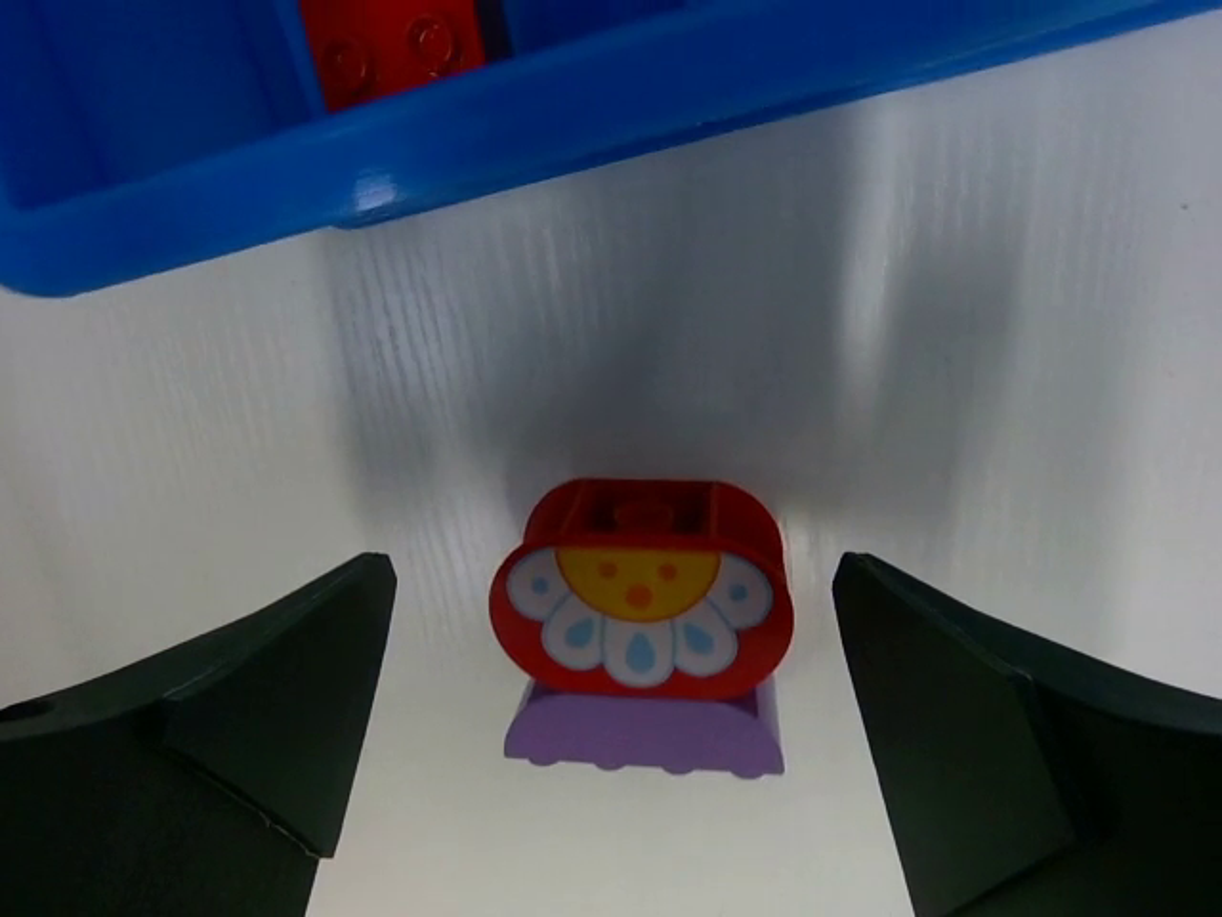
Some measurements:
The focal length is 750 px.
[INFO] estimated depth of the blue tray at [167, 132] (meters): 0.107
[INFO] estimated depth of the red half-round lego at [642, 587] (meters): 0.152
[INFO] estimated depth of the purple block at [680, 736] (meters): 0.164
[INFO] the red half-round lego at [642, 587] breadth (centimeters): 6.0
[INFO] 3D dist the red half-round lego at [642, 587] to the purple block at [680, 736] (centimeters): 3.7
